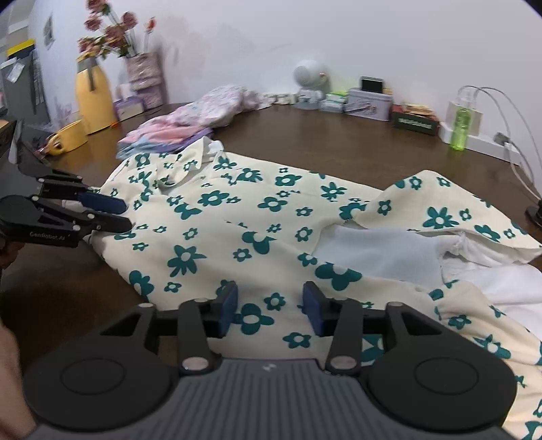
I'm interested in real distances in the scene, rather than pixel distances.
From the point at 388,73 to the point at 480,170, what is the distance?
335 millimetres

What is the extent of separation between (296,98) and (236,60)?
256 mm

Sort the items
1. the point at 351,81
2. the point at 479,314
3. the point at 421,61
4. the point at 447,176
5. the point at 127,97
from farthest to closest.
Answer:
the point at 127,97 → the point at 351,81 → the point at 421,61 → the point at 447,176 → the point at 479,314

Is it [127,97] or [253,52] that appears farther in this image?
[127,97]

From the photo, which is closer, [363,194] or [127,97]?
[363,194]

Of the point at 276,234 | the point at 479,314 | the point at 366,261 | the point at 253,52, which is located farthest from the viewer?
the point at 253,52

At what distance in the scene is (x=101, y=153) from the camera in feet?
1.591

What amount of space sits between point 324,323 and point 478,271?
133 millimetres

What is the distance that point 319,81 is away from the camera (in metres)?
0.545

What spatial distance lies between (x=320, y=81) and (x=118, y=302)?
2.035ft

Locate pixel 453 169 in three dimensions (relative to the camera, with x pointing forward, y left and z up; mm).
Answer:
(321, -293, 100)

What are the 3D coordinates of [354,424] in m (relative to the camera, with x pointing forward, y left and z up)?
(0.036, -0.016, -0.036)

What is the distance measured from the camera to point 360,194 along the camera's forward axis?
0.231 meters

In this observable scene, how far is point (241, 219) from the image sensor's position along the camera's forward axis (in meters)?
0.220

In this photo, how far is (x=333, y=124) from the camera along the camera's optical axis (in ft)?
1.576

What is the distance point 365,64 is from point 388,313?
0.645 meters

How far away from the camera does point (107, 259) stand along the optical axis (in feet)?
0.649

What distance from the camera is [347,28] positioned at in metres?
0.461

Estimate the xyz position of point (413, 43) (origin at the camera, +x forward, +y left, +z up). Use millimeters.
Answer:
(402, -336, 442)

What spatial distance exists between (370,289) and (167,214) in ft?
0.642

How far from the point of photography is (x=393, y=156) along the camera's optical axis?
1.149 feet

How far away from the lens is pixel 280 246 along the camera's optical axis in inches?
6.65
